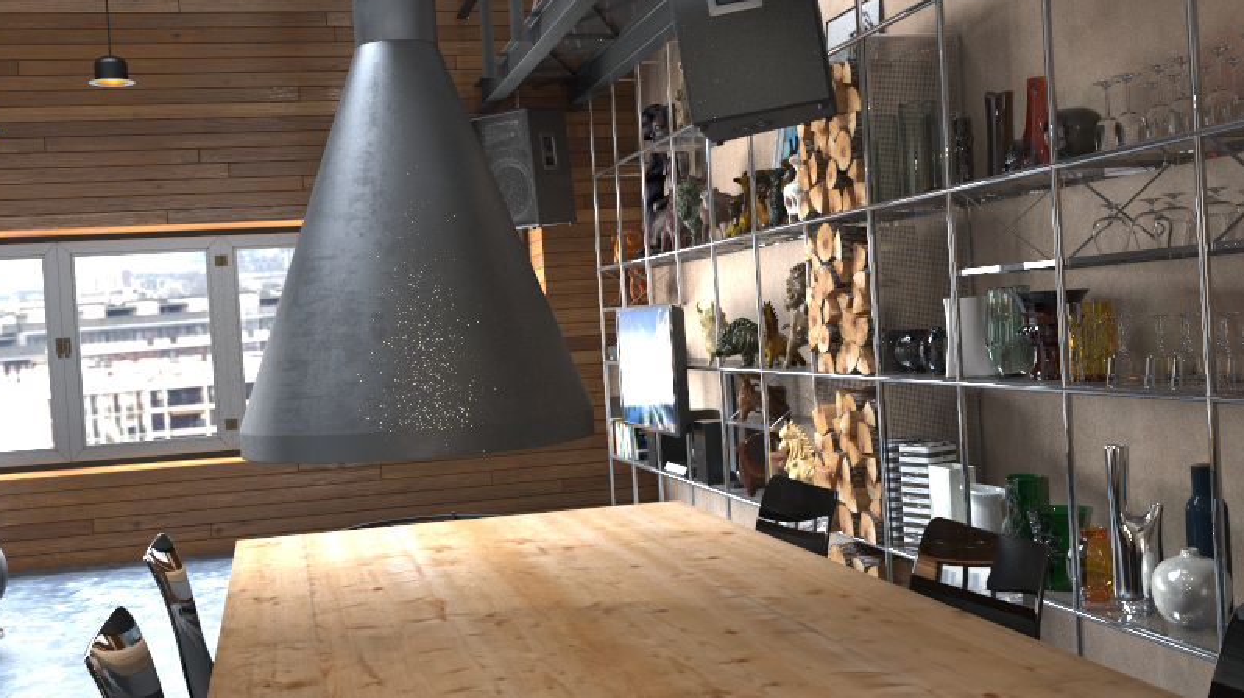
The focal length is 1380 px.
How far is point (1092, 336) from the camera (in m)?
3.56
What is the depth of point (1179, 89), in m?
3.11
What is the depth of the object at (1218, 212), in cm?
308.5
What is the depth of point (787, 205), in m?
5.59
